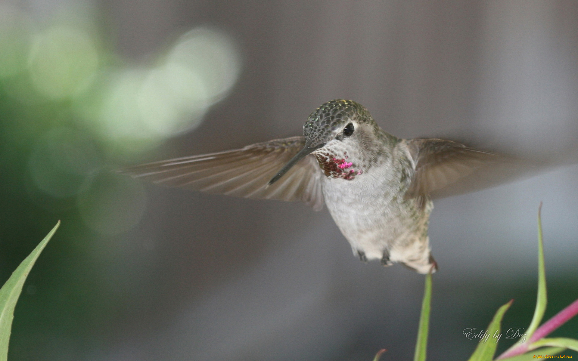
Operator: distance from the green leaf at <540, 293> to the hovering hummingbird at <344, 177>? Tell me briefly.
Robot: approx 54 mm
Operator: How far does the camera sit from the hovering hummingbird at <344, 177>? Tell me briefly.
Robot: Estimated at 184 mm.
